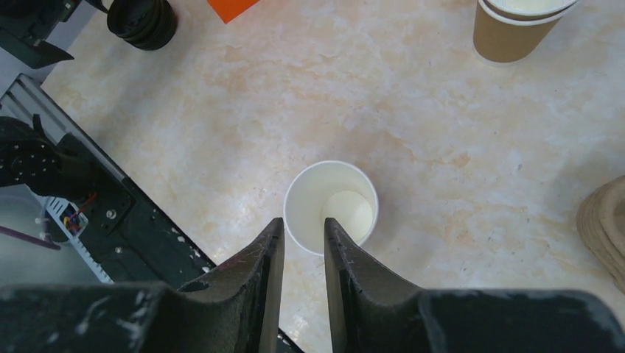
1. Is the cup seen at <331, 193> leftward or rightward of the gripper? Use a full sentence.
Relative to the end effector, the cup seen at <331, 193> falls on the right.
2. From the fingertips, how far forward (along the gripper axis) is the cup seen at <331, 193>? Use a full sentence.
The gripper's remaining advance to be level with the cup seen at <331, 193> is 14.7 cm.
